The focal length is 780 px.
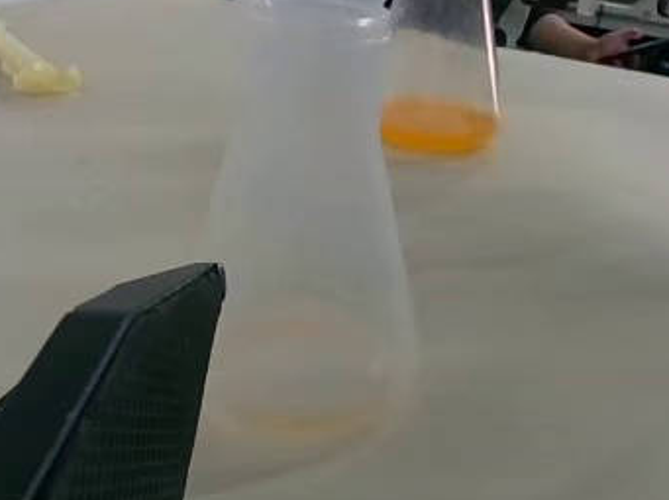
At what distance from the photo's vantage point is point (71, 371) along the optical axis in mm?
71

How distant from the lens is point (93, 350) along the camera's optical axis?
0.243ft

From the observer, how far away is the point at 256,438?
236 mm

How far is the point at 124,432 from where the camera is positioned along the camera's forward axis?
0.235ft

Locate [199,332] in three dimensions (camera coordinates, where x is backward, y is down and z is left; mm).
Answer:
(-95, 10, 16)

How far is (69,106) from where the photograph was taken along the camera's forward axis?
0.502m

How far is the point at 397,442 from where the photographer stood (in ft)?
0.780

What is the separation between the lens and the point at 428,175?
17.27 inches

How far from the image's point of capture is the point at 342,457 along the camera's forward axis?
23.0 cm

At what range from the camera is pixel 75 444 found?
6.4cm
